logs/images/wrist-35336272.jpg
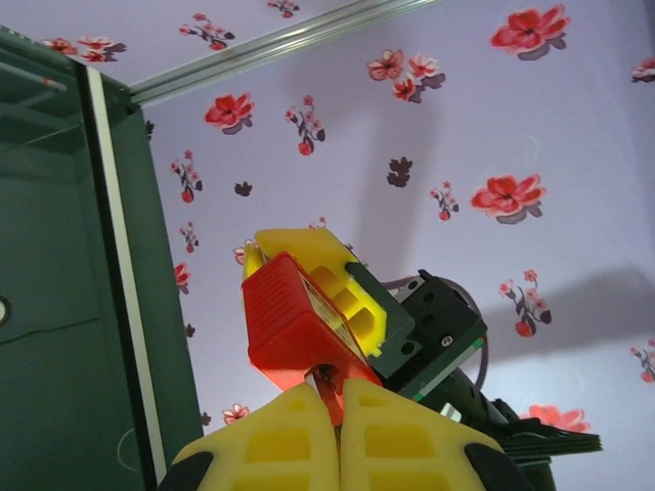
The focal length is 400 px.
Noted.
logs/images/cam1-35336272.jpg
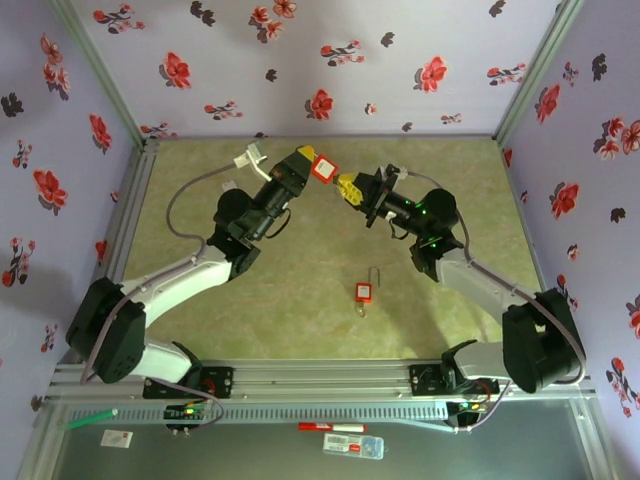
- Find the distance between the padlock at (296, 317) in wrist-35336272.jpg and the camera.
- Estimated at 0.098 meters.
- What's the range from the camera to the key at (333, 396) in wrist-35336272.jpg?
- 0.084 meters from the camera.
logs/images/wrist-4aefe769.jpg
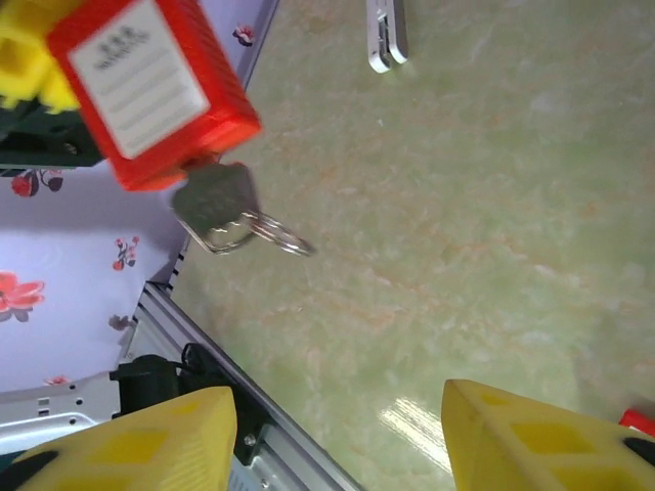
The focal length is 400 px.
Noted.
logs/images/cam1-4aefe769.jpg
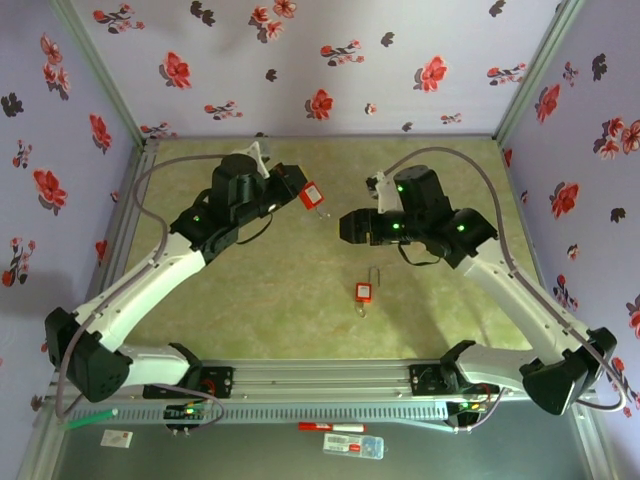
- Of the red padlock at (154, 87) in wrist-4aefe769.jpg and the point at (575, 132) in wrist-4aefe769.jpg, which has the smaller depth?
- Looks like the red padlock at (154, 87) in wrist-4aefe769.jpg.
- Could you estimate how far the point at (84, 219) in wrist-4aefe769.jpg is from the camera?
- About 0.653 meters from the camera.
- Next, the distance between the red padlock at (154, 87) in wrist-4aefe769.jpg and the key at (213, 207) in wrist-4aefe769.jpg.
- ~0.033 meters
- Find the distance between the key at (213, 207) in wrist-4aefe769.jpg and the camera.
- 0.108 meters.
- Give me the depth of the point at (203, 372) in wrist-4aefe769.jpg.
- Maybe 0.561 meters.
